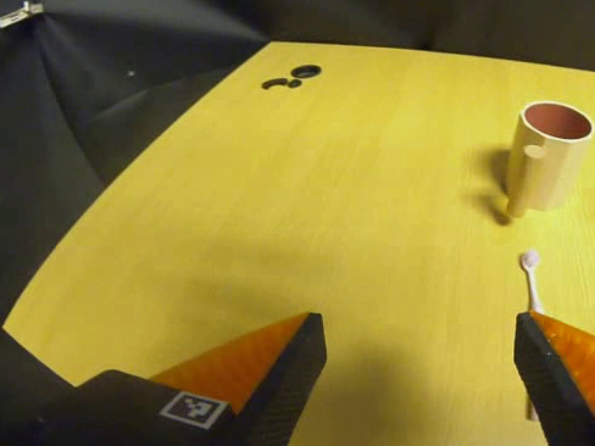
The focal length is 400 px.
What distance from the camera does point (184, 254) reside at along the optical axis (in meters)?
0.380

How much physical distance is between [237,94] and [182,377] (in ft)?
1.814

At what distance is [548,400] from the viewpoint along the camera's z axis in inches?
3.68

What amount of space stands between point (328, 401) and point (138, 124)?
67.7cm

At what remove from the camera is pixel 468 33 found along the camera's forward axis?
539mm

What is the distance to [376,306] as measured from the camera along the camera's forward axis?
314 millimetres

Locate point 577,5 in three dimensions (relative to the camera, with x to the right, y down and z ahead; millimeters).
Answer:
(416, -380, 398)

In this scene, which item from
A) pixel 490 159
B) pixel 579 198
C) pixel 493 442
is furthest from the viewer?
pixel 490 159

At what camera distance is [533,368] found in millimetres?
113

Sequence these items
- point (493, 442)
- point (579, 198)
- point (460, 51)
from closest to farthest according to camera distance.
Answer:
point (493, 442)
point (579, 198)
point (460, 51)

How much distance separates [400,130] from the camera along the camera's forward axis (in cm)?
47.2

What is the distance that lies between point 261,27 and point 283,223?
48.5 centimetres

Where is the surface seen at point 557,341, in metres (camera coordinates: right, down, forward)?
(0.085, 0.053, 0.110)

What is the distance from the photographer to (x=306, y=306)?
0.324 metres

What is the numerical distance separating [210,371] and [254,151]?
1.279 feet

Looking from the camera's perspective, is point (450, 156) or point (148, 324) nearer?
point (148, 324)

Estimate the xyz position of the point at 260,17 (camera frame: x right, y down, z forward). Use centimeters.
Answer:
(-9.4, -41.0, 62.6)

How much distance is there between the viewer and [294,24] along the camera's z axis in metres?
0.633

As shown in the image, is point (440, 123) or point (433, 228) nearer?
point (433, 228)

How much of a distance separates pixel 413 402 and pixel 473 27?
2.029 ft

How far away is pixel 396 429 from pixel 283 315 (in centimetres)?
13.6

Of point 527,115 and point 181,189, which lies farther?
point 181,189

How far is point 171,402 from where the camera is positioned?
3.63 inches
